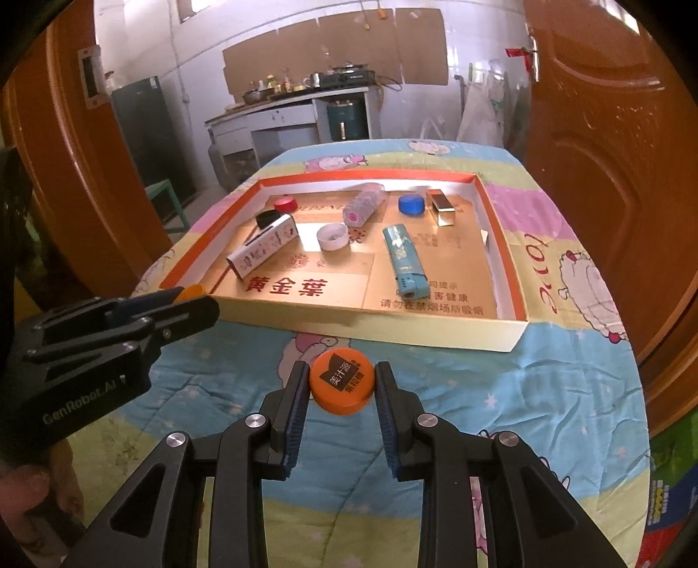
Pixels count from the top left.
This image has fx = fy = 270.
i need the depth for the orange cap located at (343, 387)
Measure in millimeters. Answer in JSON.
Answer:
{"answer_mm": 111}
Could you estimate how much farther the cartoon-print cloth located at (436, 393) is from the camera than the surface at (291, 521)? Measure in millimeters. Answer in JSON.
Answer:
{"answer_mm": 40}
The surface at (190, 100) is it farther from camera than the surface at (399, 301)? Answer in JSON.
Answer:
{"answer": true}
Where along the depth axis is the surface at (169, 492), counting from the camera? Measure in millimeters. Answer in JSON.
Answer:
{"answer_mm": 43}
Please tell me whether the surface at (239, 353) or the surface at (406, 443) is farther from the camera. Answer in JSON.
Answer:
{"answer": "surface at (239, 353)"}
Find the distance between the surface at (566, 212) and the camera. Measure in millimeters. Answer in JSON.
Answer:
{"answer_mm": 543}
